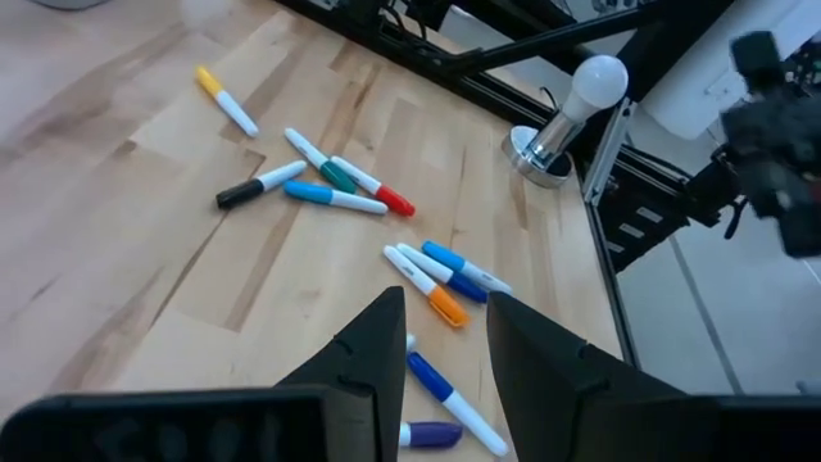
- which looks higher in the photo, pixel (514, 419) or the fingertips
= the fingertips
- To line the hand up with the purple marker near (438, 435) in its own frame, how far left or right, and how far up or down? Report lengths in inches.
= 0.2 right / 5.7 down
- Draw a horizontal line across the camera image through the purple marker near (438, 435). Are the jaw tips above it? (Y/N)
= Y
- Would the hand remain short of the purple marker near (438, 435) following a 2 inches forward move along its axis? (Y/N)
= Y
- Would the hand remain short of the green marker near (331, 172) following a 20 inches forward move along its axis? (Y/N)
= N
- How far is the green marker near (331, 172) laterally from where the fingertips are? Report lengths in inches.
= 3.2 left
